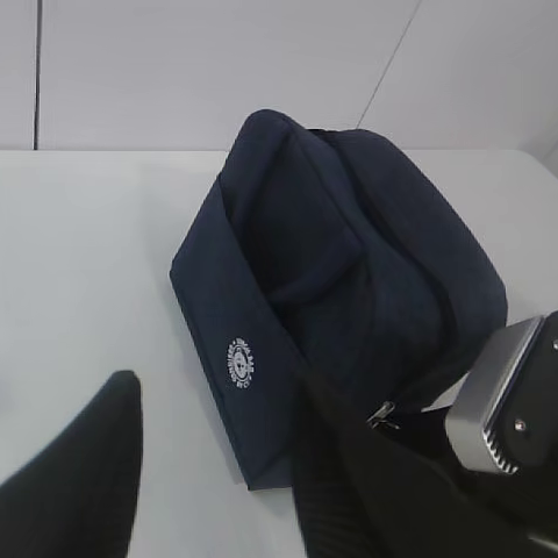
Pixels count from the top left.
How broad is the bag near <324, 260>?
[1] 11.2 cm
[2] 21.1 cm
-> 2
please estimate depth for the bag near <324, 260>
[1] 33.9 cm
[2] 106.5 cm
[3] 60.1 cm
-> 1
